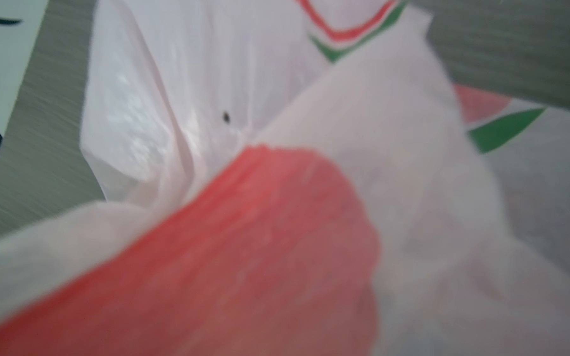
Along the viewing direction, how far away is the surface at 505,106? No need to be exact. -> 16 cm
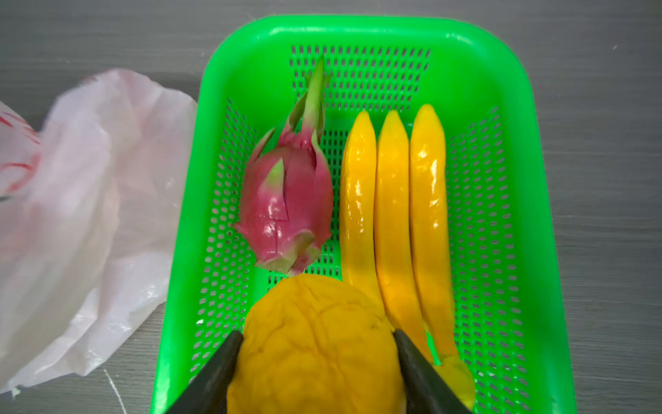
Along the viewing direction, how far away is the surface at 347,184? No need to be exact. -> 22 cm
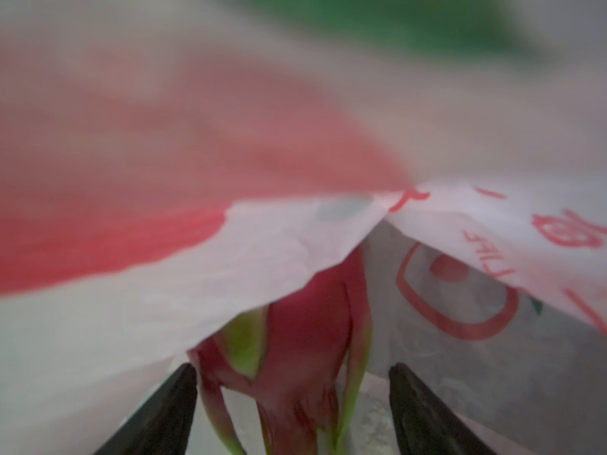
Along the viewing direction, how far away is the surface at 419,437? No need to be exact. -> 7 cm
